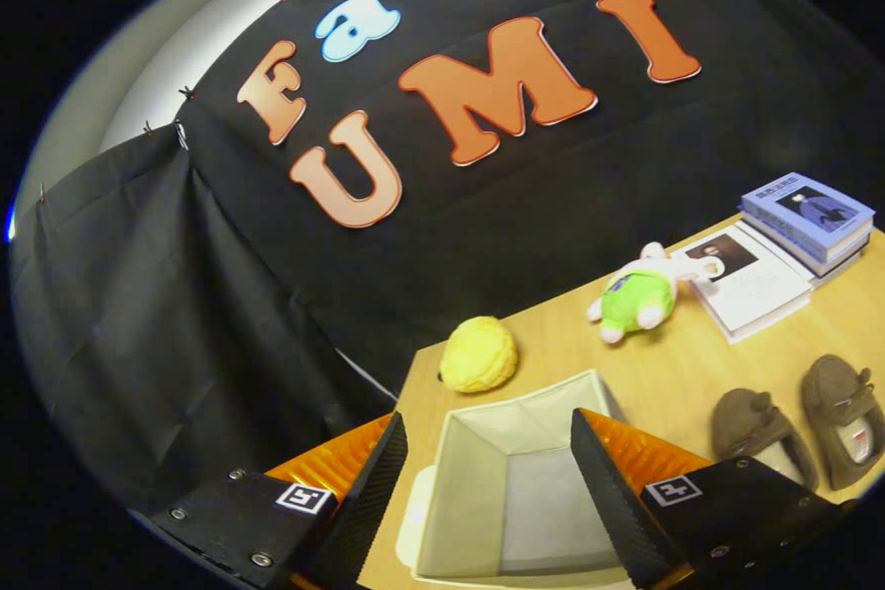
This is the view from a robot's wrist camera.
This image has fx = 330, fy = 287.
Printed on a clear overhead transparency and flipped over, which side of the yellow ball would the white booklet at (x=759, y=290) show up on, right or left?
Left.
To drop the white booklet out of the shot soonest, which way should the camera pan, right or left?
Left.
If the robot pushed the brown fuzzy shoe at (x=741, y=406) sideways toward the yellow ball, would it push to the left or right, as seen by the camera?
Left.
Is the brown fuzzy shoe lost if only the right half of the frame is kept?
No.
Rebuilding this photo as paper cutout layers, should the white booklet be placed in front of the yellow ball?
Yes.
